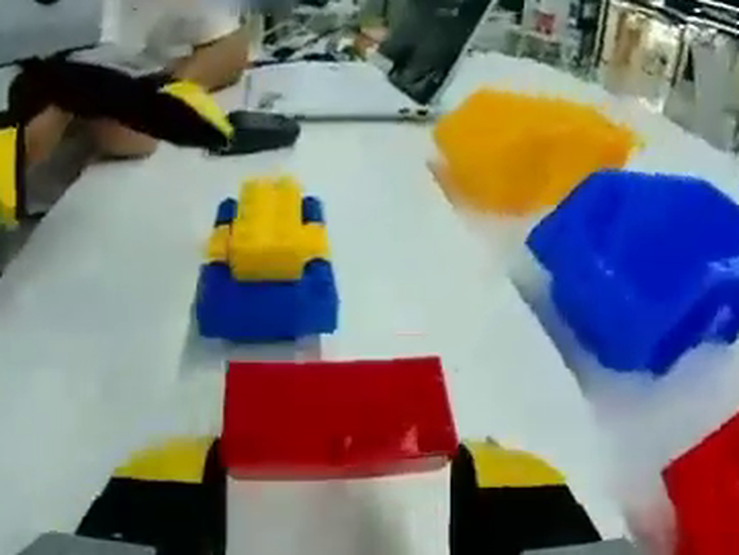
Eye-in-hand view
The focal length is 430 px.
<question>Which is farther from the spot the photo was taken from, the spot at (x=148, y=138) or the spot at (x=414, y=369)?</question>
<answer>the spot at (x=148, y=138)</answer>
<question>Say which is more distant from the camera: the spot at (x=140, y=1) or the spot at (x=559, y=261).</question>
<answer>the spot at (x=140, y=1)</answer>
<question>The spot at (x=228, y=166) or the spot at (x=604, y=148): which one is farther away from the camera?</question>
<answer>the spot at (x=228, y=166)</answer>
<question>How distant is the spot at (x=414, y=369) from the spot at (x=140, y=1)?</question>
<answer>62.4 centimeters</answer>
<question>Check: the spot at (x=365, y=404) nearer than 6 centimeters to camera? Return a boolean.</question>
<answer>false</answer>
<question>Length of the straight line joining the spot at (x=365, y=404) and the spot at (x=604, y=148)?</question>
<answer>32.5 centimeters</answer>
<question>What is the direct line distance between the spot at (x=559, y=261) and the spot at (x=148, y=138)?</question>
<answer>38.4 centimeters</answer>
